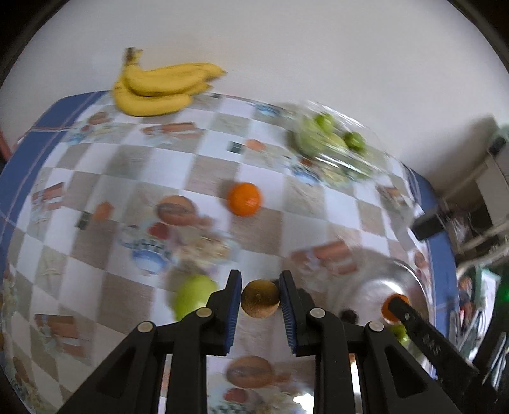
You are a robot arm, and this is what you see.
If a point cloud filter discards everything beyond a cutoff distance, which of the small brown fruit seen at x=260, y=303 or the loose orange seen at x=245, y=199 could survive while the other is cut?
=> The small brown fruit.
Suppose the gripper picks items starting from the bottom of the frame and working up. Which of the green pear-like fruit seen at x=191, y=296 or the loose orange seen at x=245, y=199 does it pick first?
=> The green pear-like fruit.
